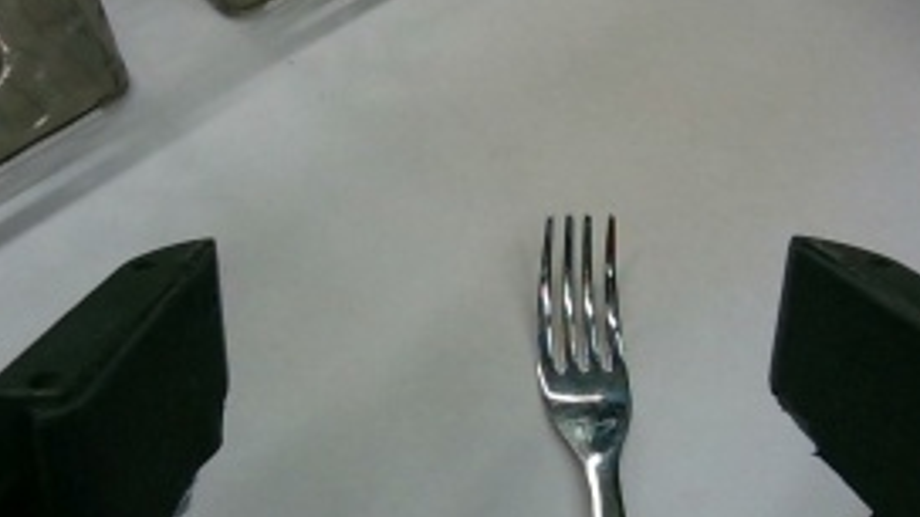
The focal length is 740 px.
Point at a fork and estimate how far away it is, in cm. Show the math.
Location: (583, 386)
Edge pixels: (557, 428), (628, 421)
Size in pixels = sqrt((628 - 557)**2 + (428 - 421)**2) = 71 px
Physical size ~ 1.9 cm
Distance = focal length * physical size / size in pixels = 740 * 1.9 / 71 = 19.8 cm
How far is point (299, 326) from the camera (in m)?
0.201
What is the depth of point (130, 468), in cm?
7.2
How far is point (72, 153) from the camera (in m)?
0.227
